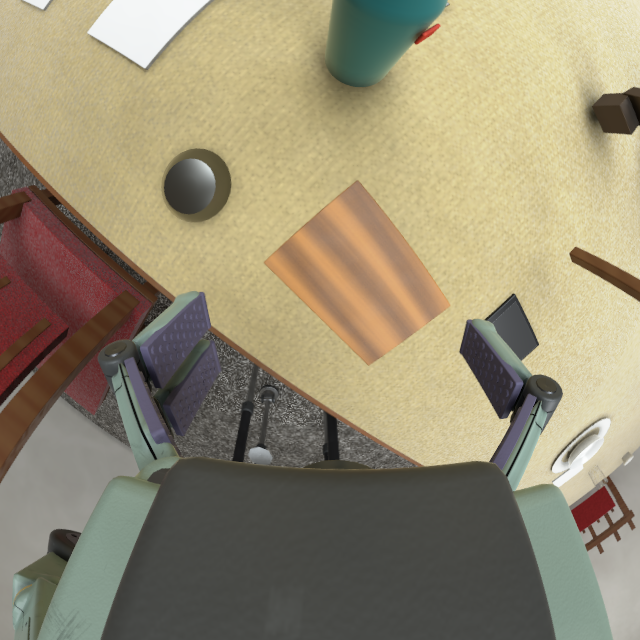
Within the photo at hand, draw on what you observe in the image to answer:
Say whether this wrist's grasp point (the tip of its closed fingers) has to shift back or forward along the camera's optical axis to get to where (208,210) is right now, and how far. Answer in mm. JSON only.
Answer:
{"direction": "forward", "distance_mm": 145}

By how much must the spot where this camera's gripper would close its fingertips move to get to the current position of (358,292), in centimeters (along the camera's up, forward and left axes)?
(4.0, 21.1, -3.8)

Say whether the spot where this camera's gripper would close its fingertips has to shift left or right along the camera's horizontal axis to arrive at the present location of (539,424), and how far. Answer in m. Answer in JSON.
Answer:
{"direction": "right", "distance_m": 0.060}

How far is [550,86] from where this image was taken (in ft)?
0.672

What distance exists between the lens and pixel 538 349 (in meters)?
0.401

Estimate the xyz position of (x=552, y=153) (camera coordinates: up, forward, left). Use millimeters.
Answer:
(219, 252, -306)

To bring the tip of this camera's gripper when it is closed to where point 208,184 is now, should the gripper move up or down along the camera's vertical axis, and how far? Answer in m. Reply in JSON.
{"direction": "up", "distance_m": 0.144}

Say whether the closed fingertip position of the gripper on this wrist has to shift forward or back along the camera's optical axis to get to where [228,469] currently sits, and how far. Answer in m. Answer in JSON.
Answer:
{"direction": "back", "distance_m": 0.111}

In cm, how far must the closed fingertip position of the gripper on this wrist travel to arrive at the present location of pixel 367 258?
21.1

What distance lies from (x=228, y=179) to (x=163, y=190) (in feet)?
0.242

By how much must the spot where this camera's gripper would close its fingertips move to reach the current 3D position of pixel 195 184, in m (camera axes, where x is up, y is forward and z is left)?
(0.144, 0.123, 0.134)

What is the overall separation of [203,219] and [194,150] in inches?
3.08

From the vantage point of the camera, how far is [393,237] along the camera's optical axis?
31.2cm

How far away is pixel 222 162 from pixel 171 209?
0.249ft

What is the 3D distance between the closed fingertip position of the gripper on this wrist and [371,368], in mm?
282

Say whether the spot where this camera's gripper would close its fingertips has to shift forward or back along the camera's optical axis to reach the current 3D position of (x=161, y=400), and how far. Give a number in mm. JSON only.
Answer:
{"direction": "back", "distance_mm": 32}

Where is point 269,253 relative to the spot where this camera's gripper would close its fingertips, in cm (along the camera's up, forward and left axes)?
(8.2, 18.6, 6.5)

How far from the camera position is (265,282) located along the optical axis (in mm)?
335

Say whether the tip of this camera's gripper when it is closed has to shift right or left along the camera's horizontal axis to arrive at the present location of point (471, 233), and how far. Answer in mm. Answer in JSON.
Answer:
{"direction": "right", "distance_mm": 175}

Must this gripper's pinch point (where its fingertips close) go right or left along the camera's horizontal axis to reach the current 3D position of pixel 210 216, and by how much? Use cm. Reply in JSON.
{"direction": "left", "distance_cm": 12.8}
